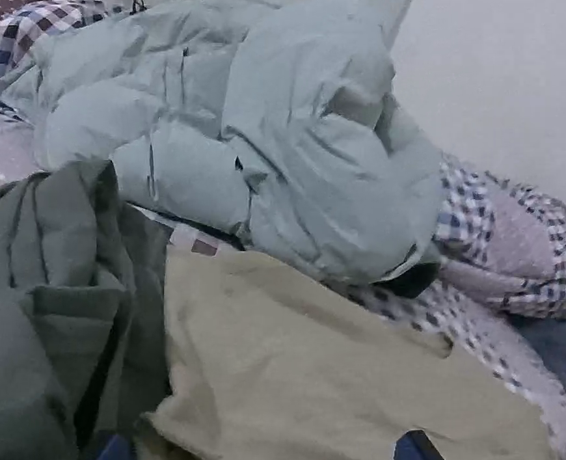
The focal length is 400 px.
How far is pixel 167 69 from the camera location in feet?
1.66

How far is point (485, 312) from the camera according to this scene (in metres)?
0.86

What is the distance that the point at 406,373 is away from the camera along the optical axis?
0.36m

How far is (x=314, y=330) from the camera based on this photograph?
1.121 ft

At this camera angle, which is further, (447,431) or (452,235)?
(452,235)

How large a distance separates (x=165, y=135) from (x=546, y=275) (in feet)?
3.01

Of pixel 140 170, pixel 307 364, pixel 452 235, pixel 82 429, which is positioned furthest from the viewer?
pixel 452 235

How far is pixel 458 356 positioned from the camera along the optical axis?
48.2 centimetres

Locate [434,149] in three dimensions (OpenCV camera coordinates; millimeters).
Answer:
(202, -116, 510)

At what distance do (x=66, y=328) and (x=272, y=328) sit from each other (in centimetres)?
19.8

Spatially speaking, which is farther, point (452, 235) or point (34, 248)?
point (452, 235)

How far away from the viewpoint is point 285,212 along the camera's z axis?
16.02 inches

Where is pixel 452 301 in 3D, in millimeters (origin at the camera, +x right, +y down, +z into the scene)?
(335, 126, 730)

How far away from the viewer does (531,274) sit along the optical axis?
0.84 meters

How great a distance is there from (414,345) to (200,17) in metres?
0.55

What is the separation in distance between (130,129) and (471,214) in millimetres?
678

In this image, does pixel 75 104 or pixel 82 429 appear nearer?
pixel 82 429

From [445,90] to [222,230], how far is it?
104.4 centimetres

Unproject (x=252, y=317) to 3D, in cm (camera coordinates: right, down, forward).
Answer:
(-2.4, 6.9, 31.1)

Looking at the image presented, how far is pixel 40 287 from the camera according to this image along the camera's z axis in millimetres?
134

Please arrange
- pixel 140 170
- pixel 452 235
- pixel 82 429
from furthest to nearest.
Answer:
pixel 452 235 > pixel 140 170 > pixel 82 429

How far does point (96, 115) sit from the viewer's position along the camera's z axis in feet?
1.34

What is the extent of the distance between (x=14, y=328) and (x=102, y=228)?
0.15 meters
